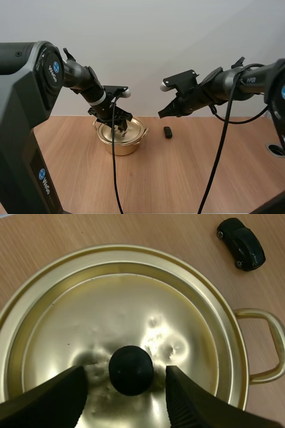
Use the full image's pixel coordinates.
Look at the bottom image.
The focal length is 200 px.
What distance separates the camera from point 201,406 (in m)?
0.07

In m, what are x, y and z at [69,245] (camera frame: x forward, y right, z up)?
(0.180, -0.065, 0.067)

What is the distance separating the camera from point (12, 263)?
0.17 m

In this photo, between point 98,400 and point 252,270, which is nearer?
point 98,400

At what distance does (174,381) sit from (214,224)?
17.6 cm

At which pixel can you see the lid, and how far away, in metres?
(106,314), 0.138 metres

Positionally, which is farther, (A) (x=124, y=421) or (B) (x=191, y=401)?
(A) (x=124, y=421)

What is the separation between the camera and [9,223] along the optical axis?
17.1 centimetres

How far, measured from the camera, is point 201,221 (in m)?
0.20

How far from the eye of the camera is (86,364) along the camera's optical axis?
134mm

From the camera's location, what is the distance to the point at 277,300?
0.21m

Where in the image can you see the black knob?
[131, 370]

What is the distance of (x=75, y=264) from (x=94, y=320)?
3.7 centimetres

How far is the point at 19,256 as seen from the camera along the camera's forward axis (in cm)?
17.1

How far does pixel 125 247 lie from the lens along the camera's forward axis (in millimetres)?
130

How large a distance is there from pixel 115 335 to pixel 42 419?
67 millimetres

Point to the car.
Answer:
(241,243)

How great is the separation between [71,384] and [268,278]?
21.7cm

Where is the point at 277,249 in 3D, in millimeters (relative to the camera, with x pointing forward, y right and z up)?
(216, 148, 79)

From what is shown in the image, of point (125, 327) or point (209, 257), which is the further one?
point (209, 257)
